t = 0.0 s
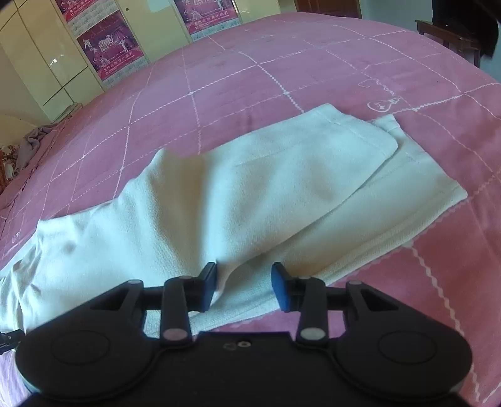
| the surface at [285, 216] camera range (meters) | 0.185 |
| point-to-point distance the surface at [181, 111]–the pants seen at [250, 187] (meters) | 0.290 |
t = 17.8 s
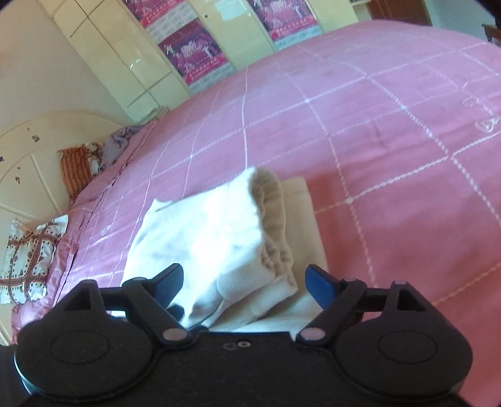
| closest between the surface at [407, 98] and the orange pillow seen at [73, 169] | surface at [407, 98] |
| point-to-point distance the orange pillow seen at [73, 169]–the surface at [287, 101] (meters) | 1.198 |
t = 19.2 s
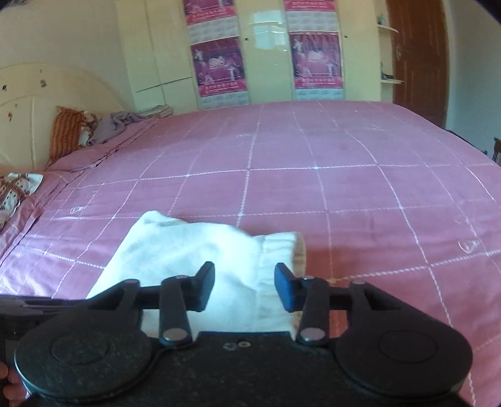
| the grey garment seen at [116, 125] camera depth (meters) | 1.140 |
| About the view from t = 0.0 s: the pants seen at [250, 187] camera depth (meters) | 0.213 |
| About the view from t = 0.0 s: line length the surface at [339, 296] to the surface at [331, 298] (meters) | 0.003 |
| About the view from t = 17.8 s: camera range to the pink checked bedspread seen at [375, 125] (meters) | 0.309 |
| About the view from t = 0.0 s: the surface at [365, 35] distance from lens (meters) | 0.417 |
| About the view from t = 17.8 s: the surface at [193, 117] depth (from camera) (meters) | 0.890 |
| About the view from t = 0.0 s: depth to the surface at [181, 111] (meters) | 0.406 |
